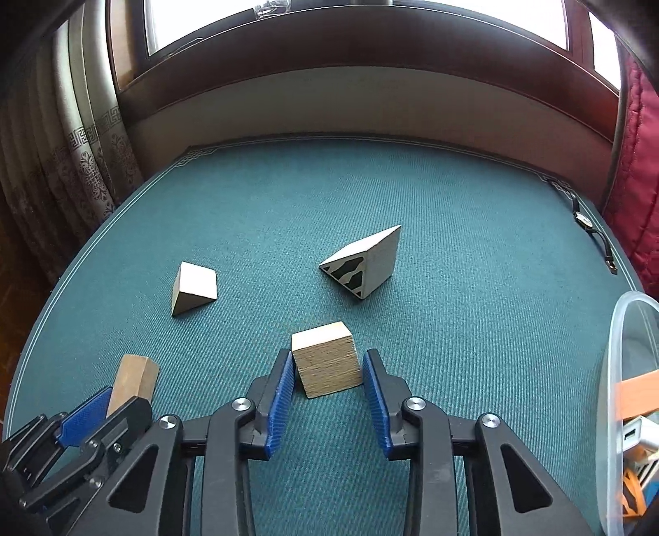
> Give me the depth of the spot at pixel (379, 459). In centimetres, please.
Around 9.8 cm.
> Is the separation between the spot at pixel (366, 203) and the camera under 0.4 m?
Yep.
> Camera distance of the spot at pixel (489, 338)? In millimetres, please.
130 mm, roughly.
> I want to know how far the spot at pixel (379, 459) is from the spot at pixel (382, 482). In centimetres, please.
1.2 cm
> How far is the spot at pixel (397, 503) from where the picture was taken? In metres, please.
That's 0.082 m.
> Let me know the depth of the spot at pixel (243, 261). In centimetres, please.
Maybe 18.6 cm.
